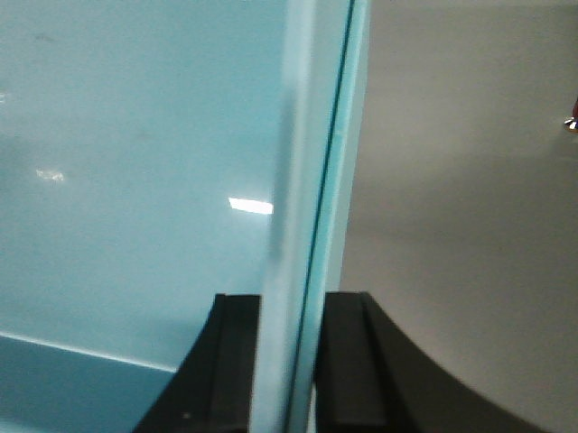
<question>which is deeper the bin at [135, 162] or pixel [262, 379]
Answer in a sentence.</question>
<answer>Looking at the bin at [135, 162] and pixel [262, 379], the one further back is the bin at [135, 162].</answer>
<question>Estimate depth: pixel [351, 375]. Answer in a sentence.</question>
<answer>In this image, the depth of pixel [351, 375] is roughly 81 millimeters.</answer>
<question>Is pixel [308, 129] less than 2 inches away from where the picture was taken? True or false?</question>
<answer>false</answer>
